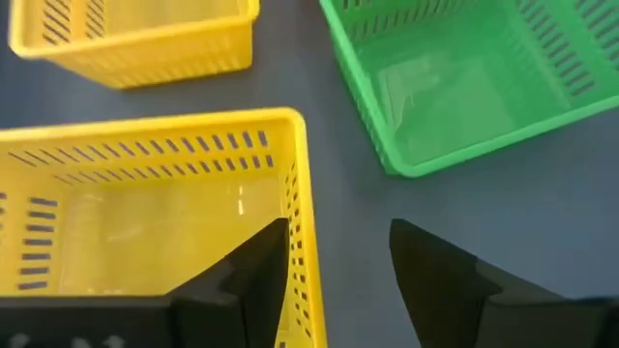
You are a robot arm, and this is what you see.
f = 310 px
(1) Let me know the depth of the yellow basket at pixel (156, 207). Reply in plain English.
Solution: The yellow basket at pixel (156, 207) is at a depth of 175 millimetres.
(2) Not the pixel distance, the real one: how far is the yellow basket at pixel (156, 207) from the point at (556, 204)? Reply in plain English.
Solution: distance from the yellow basket at pixel (156, 207) to the point at (556, 204) is roughly 230 millimetres
(3) How far is the green basket at pixel (464, 77) located from the point at (311, 65)? Reply in plain English.
Solution: The direct distance between the green basket at pixel (464, 77) and the point at (311, 65) works out to 98 millimetres.
(4) what is distance of the green basket at pixel (464, 77) to the camera
Reply in plain English.
Solution: Along the camera's viewing axis, the green basket at pixel (464, 77) is 198 millimetres out.
(5) Farther one, the point at (548, 129) or the point at (556, 204)? Reply in plain English.
Solution: In this photo, of the point at (548, 129) and the point at (556, 204), the more distant one is the point at (556, 204).
